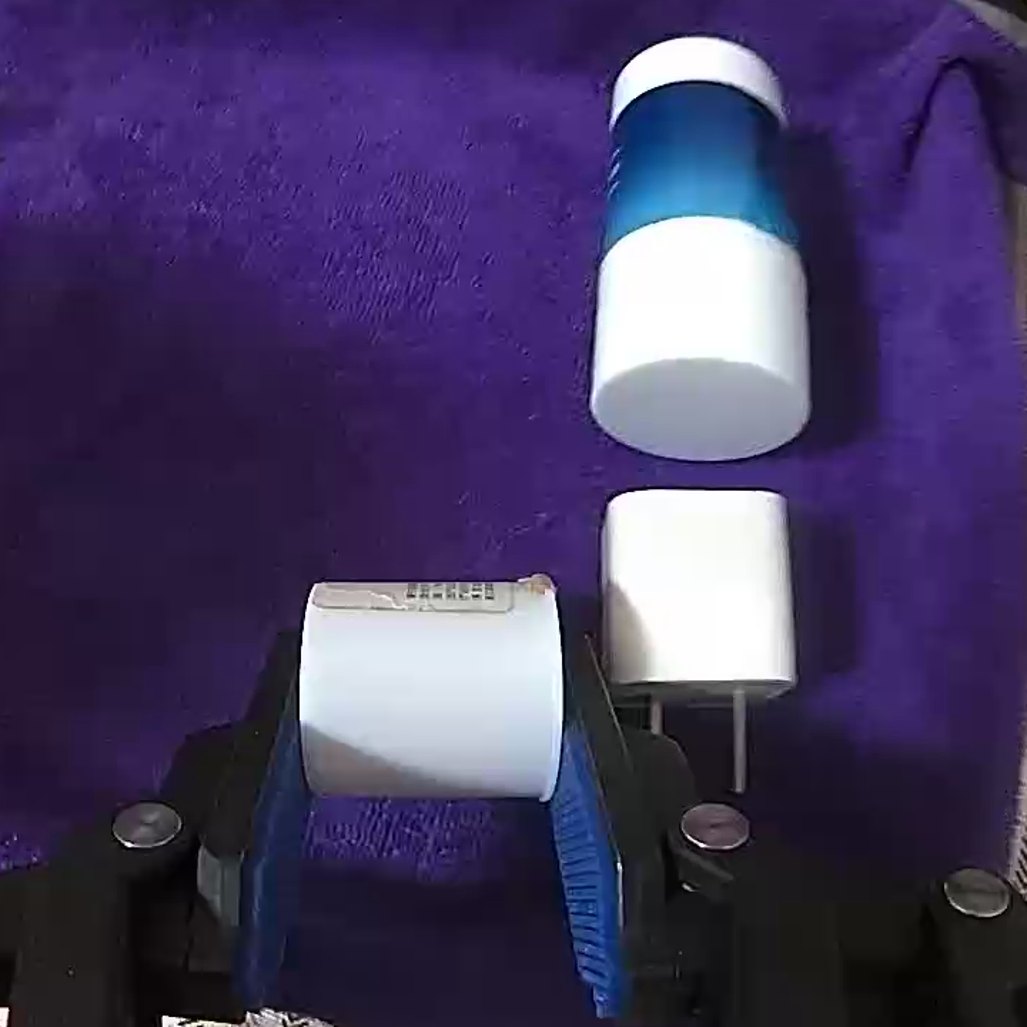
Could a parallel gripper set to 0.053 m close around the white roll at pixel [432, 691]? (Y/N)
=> Y
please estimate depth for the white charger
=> 0.118 m
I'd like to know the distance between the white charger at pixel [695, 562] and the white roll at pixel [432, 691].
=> 0.043 m
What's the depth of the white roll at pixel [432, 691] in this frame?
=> 0.099 m
